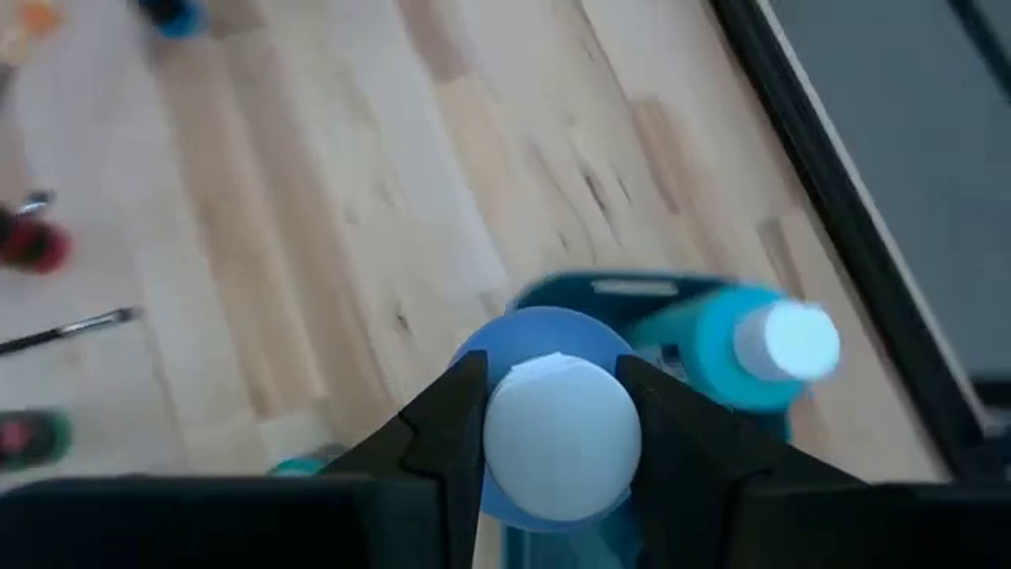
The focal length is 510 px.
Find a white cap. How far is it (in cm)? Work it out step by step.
Position in the image: (787, 346)
Edge pixels: (787, 301), (787, 378)
Size in the image = 378 - 301 = 77 px
Real size: about 2.7 cm
Distance from the camera = focal length * real size / size in the image = 510 * 2.7 / 77 = 17.9 cm
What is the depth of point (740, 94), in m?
0.380
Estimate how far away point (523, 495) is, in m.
0.084
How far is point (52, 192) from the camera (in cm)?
32.6
